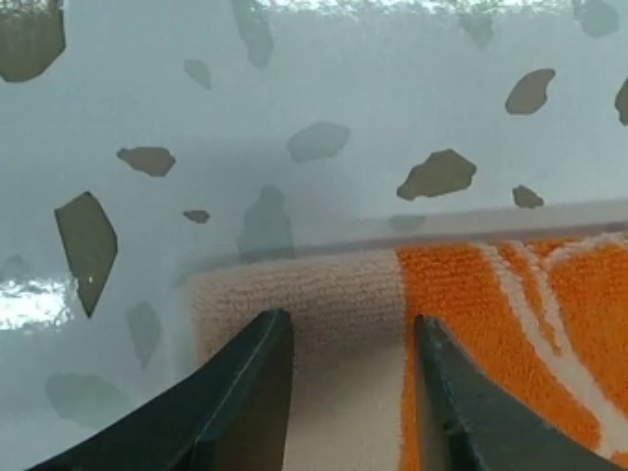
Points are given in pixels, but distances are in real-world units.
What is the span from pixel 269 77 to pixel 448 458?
0.323 ft

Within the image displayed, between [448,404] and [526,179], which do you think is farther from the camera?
[526,179]

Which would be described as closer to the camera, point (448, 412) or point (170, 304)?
point (448, 412)

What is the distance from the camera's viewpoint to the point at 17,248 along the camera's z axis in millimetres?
157

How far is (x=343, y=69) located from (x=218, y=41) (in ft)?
0.088

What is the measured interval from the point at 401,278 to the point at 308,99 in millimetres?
44

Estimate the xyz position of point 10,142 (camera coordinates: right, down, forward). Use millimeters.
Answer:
(-60, -19, 151)

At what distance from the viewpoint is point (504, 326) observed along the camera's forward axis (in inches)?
6.54

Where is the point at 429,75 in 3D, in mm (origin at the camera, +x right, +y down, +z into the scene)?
(26, -36, 160)

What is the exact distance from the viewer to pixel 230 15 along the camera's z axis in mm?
150

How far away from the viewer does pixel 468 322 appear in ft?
0.541

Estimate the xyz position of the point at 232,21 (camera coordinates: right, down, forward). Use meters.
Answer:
(-0.017, -0.044, 0.151)

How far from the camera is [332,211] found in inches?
6.53

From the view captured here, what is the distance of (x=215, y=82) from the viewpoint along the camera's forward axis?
154 millimetres

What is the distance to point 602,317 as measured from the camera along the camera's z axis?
16.8cm

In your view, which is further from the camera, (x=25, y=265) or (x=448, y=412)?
(x=25, y=265)

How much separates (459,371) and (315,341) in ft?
0.192

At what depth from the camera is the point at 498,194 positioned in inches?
6.75

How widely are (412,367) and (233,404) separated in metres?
0.079

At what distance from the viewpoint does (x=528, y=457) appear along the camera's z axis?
76mm

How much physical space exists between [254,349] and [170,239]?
4.9 cm
